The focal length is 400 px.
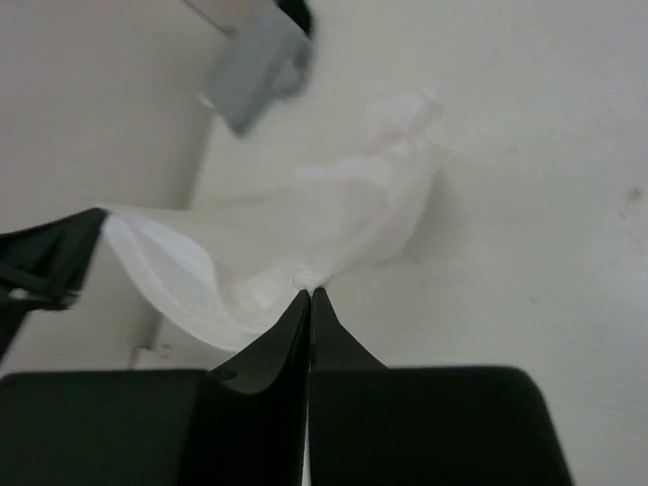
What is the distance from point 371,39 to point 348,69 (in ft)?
0.167

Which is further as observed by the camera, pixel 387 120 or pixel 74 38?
pixel 74 38

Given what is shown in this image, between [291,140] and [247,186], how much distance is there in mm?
116

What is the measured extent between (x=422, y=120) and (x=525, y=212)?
172 millimetres

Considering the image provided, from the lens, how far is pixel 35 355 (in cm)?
66.6

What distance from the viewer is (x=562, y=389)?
1.046 feet

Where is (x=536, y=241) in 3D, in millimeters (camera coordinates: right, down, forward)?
(191, -5, 360)

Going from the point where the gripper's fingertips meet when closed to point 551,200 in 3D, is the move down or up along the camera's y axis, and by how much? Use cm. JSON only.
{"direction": "up", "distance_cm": 6.1}

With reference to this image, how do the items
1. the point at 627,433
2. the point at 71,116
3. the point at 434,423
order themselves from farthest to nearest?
1. the point at 71,116
2. the point at 627,433
3. the point at 434,423

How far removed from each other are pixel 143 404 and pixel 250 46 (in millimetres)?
781

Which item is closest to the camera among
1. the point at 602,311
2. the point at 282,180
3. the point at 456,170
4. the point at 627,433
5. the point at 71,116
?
the point at 627,433

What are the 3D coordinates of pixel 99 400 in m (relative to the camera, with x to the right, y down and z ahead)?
(-0.019, 0.013, 0.032)

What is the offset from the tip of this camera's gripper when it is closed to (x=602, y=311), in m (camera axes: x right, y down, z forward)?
(0.226, 0.032, 0.165)

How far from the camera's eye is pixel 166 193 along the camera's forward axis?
843 millimetres

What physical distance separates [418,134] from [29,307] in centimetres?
42.8

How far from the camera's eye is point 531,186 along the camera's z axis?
1.233 ft

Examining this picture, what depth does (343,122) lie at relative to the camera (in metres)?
0.571

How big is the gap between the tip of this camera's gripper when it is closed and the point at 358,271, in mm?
337

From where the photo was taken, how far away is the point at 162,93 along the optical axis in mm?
837

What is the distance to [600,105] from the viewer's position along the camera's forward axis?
13.90 inches

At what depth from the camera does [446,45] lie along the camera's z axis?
48.4 centimetres

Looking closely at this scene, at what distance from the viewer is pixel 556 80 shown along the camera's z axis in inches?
15.14

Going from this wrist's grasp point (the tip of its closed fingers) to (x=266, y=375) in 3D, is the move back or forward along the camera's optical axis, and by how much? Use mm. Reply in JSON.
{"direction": "back", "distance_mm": 75}

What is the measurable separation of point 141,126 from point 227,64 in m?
0.220

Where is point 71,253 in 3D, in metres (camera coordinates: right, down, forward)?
(-0.227, 0.006, 0.353)

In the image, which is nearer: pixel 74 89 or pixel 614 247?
pixel 614 247

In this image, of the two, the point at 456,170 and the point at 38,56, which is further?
the point at 38,56
